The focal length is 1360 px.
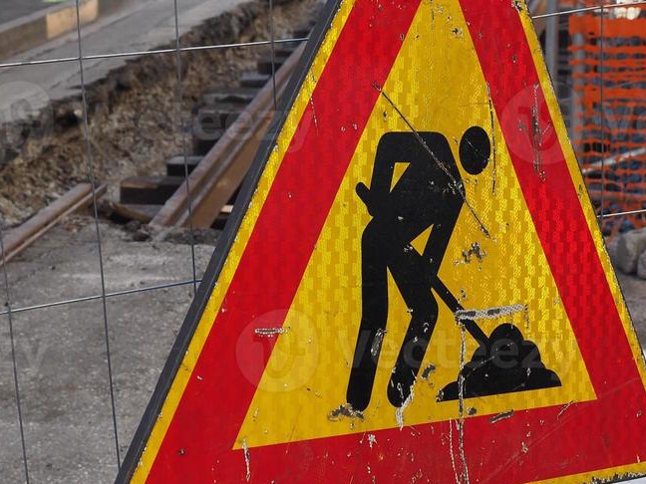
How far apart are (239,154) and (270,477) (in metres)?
6.49

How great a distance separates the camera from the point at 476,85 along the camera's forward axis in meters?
2.16

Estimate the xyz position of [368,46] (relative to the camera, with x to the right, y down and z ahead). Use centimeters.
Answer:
(7, -30, 207)

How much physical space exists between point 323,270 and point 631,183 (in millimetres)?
5567

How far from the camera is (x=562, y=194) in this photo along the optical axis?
7.39 feet

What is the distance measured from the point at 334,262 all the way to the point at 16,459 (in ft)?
8.83

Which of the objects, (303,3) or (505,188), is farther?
(303,3)

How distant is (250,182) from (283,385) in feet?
1.01

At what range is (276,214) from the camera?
6.69 ft

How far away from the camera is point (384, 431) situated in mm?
2113

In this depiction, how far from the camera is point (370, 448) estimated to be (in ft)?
6.90

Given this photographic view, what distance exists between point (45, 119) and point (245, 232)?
23.2ft

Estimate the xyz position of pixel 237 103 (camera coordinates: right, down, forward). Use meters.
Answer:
(-0.64, -1.04, 10.09)

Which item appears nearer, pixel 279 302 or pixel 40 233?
pixel 279 302

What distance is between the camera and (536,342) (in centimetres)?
223

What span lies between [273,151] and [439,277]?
334 mm

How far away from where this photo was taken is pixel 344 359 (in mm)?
2080

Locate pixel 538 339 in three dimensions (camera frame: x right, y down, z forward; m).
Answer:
(0.35, 0.16, 2.23)

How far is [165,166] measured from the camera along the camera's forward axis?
9.50m

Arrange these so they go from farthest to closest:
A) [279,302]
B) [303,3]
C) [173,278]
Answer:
[303,3]
[173,278]
[279,302]

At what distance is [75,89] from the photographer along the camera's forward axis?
9254 millimetres

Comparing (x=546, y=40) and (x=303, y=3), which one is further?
(x=303, y=3)

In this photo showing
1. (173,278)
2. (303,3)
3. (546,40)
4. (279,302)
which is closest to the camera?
(279,302)
